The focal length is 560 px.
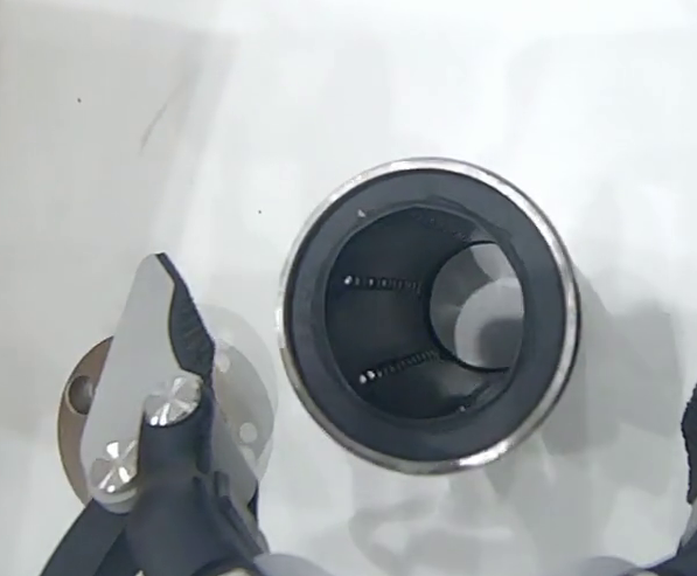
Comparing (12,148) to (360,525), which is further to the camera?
(12,148)

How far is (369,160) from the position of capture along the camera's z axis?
0.567ft

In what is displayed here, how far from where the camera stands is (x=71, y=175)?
22.0 cm

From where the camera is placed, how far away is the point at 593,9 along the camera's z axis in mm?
144

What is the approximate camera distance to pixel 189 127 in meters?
0.200

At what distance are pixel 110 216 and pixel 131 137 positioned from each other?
29 mm

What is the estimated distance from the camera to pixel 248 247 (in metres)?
0.189

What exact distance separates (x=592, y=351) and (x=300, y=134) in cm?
11.1

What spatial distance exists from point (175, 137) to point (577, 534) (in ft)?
0.582

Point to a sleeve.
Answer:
[434,325]

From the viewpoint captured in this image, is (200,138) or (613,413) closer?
(613,413)

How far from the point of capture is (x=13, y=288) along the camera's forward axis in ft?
0.753

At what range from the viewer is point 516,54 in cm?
15.4

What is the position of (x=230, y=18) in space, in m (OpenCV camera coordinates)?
(-0.043, -0.092, 0.195)

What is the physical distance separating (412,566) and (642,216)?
4.62 inches

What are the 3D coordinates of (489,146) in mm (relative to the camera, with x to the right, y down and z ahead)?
(38, -40, 157)

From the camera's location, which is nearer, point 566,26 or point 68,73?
point 566,26

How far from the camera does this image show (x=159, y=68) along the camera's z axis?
0.206m
